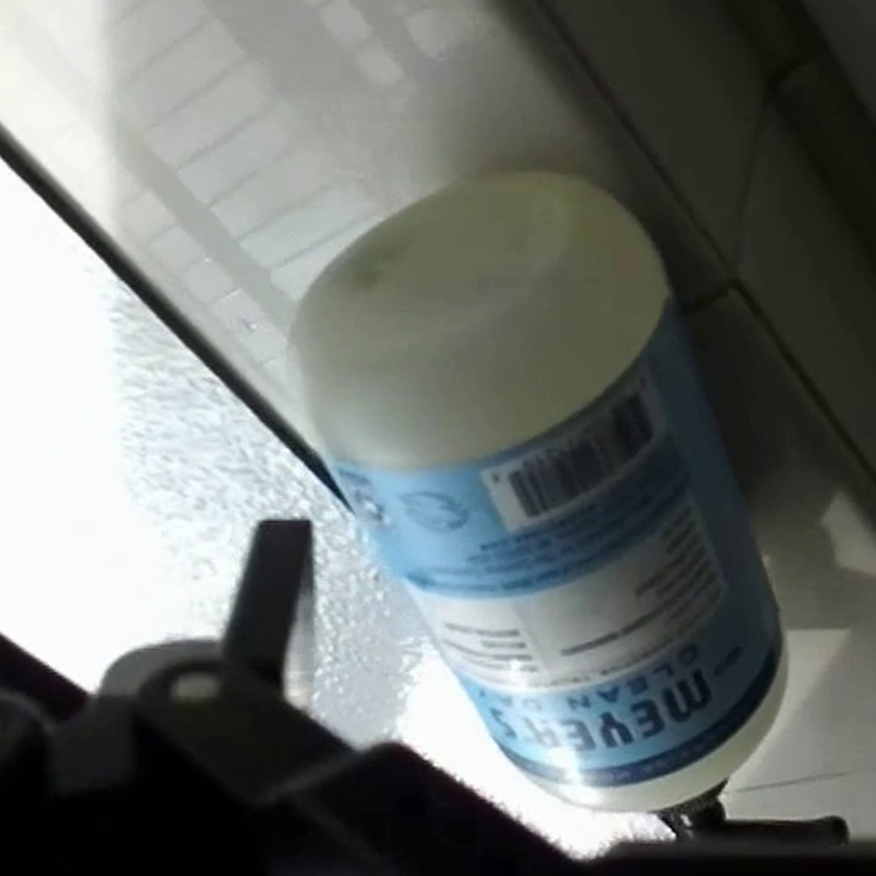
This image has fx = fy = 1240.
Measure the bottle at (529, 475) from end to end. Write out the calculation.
Physical size: about 12.3 cm
Endpoints: (432, 196), (646, 810)
Size in the image = sqrt((646 - 432)^2 + (810 - 196)^2) = 650 px
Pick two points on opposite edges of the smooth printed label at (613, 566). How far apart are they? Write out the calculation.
Physical size: about 6.0 cm
Endpoints: (439, 646), (742, 509)
Size in the image = sqrt((742 - 439)^2 + (646 - 509)^2) = 333 px
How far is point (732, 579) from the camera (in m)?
0.225
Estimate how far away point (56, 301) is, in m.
0.282
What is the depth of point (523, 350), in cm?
19.0
